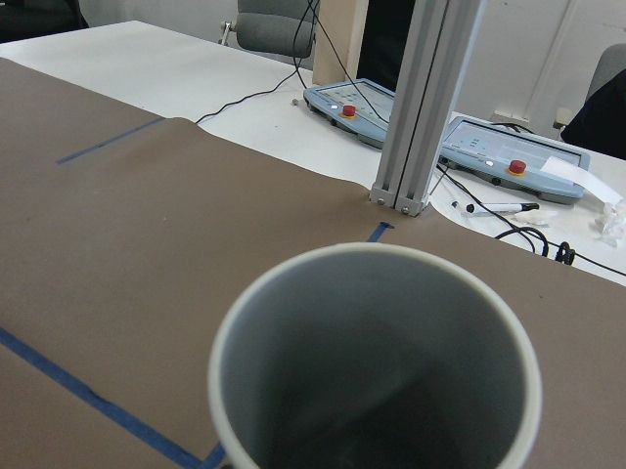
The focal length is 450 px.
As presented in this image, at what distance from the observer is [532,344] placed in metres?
0.424

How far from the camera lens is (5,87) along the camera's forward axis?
751mm

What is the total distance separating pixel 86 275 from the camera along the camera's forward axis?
42.9 centimetres

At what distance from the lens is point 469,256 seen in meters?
0.522

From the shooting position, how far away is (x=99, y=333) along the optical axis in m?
0.376

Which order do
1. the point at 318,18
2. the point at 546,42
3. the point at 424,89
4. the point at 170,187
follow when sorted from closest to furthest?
1. the point at 424,89
2. the point at 170,187
3. the point at 318,18
4. the point at 546,42

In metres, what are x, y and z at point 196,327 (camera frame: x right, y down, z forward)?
(-0.103, 0.082, 0.393)

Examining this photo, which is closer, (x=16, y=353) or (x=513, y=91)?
(x=16, y=353)

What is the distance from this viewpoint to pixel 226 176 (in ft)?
1.971

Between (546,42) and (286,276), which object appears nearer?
(286,276)

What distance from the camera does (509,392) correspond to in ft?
0.345

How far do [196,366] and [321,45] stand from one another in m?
0.992

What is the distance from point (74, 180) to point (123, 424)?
0.350 meters

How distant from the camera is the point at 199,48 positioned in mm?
1358

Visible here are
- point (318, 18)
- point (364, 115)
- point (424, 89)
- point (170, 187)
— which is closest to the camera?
point (424, 89)

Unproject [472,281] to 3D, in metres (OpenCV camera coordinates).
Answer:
(0.041, 0.013, 0.117)

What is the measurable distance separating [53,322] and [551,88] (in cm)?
230.1

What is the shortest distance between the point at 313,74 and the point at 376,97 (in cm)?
20.8

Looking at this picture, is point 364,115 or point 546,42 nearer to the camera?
point 364,115

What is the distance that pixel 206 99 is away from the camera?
41.89 inches

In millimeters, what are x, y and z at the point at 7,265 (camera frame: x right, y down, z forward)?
(-291, 31, 427)

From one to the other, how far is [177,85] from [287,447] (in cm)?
109.7

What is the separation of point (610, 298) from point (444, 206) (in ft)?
1.106
